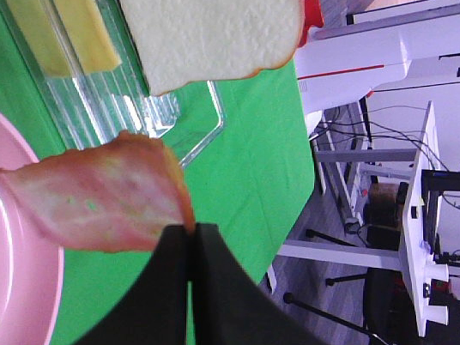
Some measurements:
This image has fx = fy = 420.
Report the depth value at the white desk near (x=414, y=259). 1504 millimeters
